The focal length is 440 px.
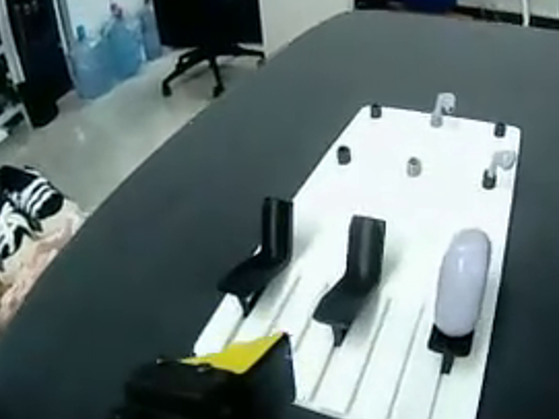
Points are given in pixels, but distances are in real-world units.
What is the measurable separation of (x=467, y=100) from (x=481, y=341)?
0.301 metres

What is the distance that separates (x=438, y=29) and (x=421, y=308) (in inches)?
20.97

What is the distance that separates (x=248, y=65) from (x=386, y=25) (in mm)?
2094

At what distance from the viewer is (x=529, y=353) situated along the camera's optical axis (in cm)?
20.3

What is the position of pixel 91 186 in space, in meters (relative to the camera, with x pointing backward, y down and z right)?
(-1.946, -0.086, -0.917)

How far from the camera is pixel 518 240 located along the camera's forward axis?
265mm

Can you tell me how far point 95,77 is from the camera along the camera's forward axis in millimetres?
2706

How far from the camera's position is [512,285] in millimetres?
240

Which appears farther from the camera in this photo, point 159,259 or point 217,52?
point 217,52

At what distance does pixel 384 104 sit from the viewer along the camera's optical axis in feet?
1.447

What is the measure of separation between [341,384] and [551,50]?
1.861 feet

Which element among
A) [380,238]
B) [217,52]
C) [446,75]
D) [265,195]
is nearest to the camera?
[380,238]

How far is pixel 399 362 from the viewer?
215 millimetres

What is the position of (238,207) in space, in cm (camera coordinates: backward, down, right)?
(-35.3, -0.1, -3.4)

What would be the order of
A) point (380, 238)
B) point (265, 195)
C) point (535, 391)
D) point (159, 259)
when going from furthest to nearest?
point (265, 195) > point (159, 259) > point (380, 238) > point (535, 391)

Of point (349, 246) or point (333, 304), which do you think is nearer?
point (333, 304)

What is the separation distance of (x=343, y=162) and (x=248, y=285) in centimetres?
15.1

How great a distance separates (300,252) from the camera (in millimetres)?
291

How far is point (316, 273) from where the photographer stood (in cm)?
27.4

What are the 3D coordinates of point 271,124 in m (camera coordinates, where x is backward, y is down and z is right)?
(-0.445, -0.085, -0.011)

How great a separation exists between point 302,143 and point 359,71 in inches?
6.70

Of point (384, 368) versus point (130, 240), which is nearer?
point (384, 368)

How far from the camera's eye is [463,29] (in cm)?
60.3
